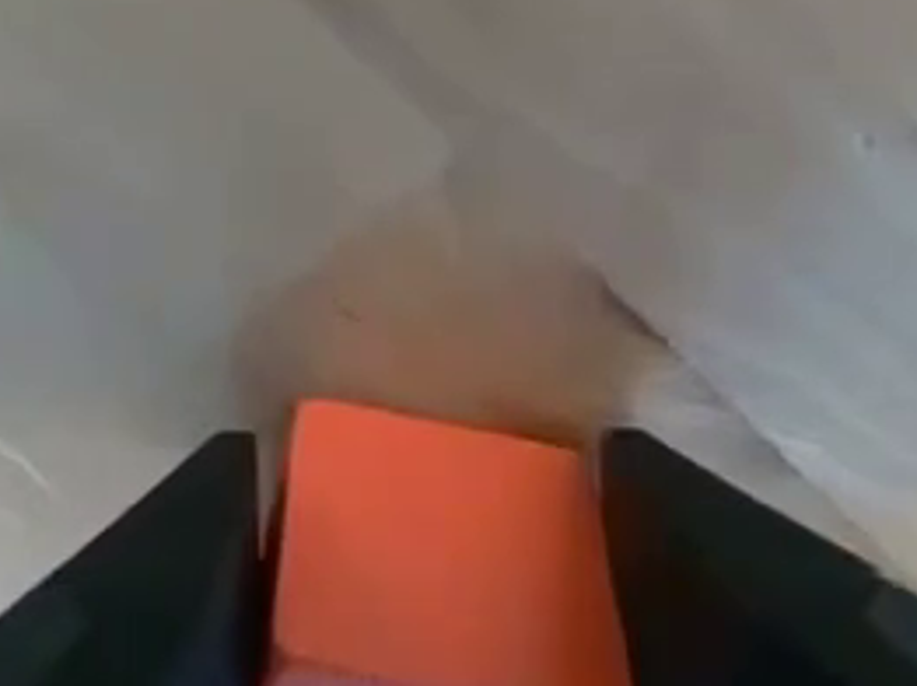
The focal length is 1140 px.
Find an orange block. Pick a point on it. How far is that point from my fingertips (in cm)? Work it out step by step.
Where the fingertips would meet: pixel (439, 479), depth ≈ 10.9 cm
Orange block: pixel (446, 621), depth ≈ 9.1 cm
Forward = object depth - fingertip depth = 9.1 - 10.9 = -1.8 cm
Right of the fingertips ≈ -0.1 cm
Down from the fingertips ≈ 0.8 cm
Distance = √(forward² + right² + down²) = √((-1.8)² + (-0.1)² + 0.8²) = 2.0 cm
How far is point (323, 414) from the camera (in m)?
0.10
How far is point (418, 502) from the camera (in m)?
0.10
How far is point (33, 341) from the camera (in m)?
0.11
